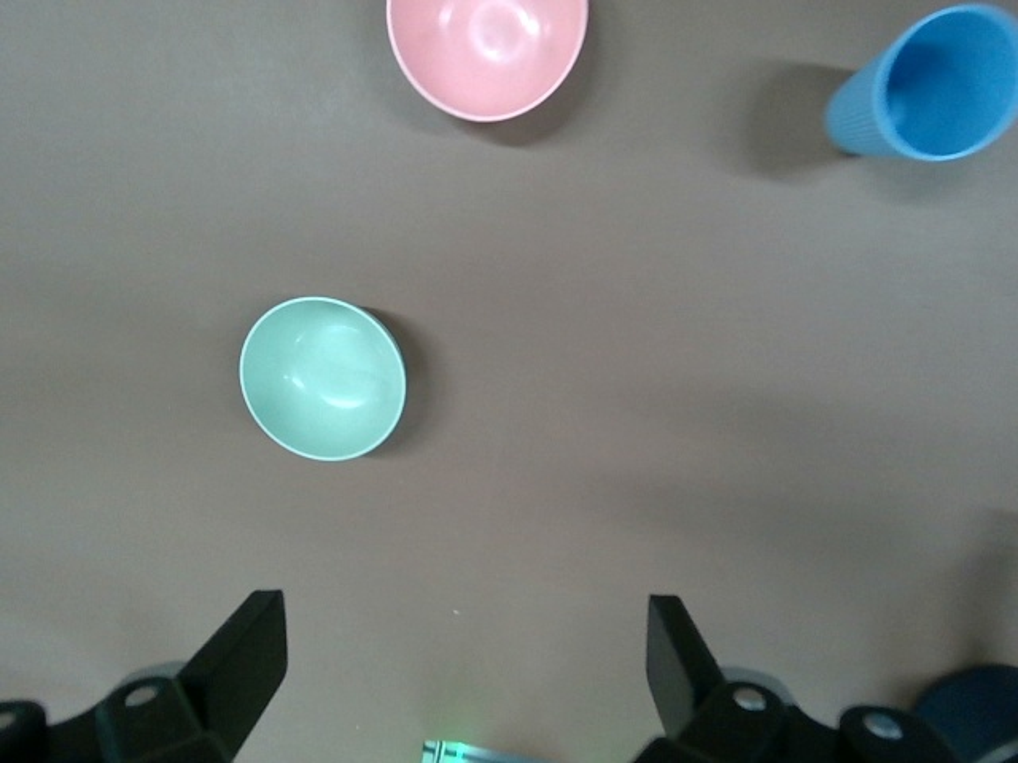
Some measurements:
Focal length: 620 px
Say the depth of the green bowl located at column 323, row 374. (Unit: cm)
Roughly 54.5 cm from the viewpoint.
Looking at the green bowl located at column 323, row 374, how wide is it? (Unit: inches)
Best guess: 5.3 in.
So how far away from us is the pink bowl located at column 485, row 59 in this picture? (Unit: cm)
Depth: 46.3 cm.
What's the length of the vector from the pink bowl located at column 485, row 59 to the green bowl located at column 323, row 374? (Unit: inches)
Just about 11.5 in.
